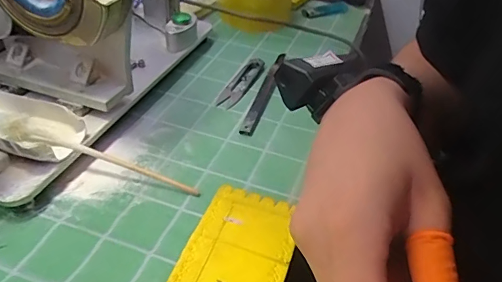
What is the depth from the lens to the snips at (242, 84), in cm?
48.7
